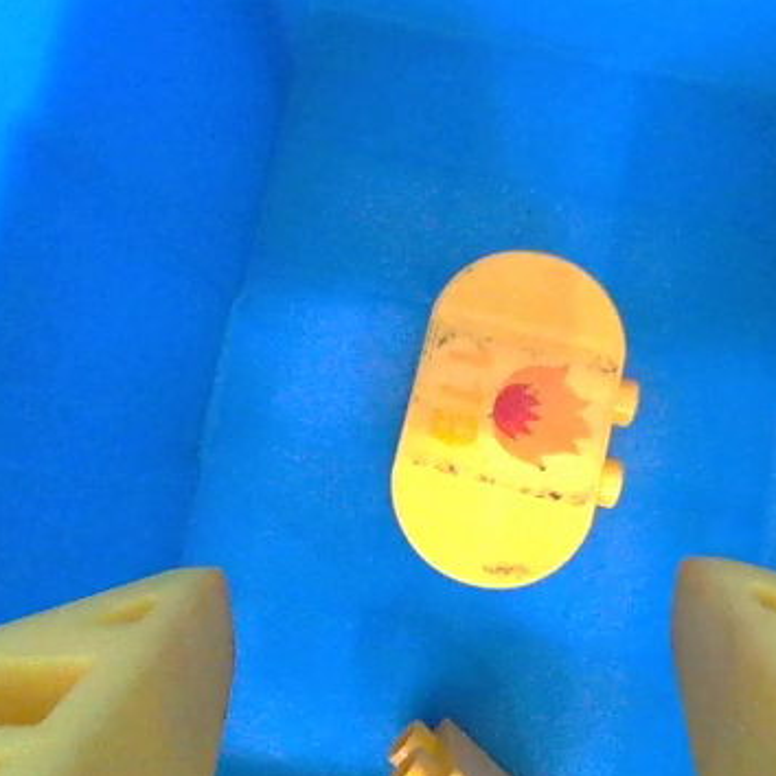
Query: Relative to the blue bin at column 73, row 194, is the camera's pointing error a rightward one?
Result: Yes.
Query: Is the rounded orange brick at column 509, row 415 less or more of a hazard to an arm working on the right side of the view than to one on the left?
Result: More.
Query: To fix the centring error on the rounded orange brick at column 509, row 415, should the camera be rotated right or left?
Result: Right.
